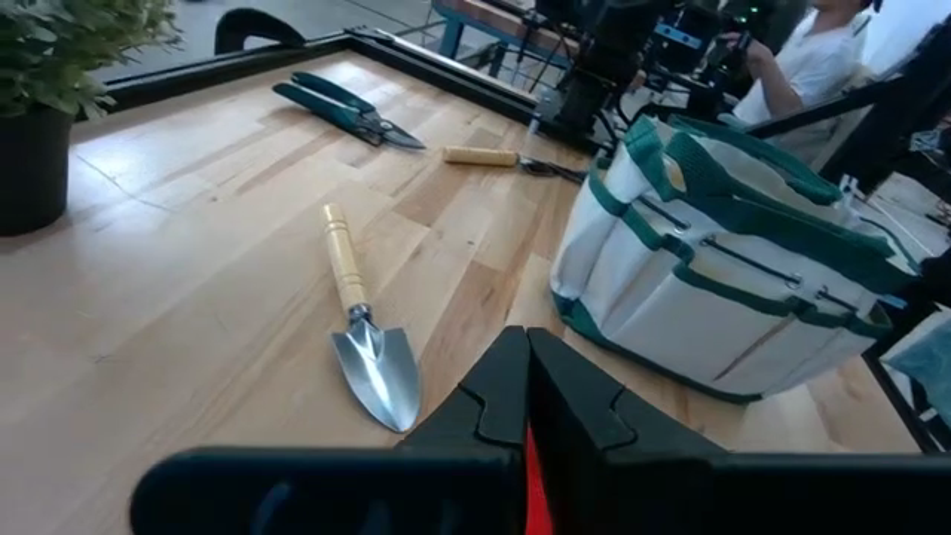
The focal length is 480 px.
Someone facing the camera is told to glance toward the plant @ (x=67, y=37). With 12 o'clock straight ahead, should they glance nearer 9 o'clock or 3 o'clock?
(A) 9 o'clock (B) 3 o'clock
Answer: B
Told to pick the object farther left in the photo, which should the robot choose: the wooden-handled trowel @ (x=375, y=354) or the plant @ (x=67, y=37)?
(A) the plant (B) the wooden-handled trowel
Answer: A
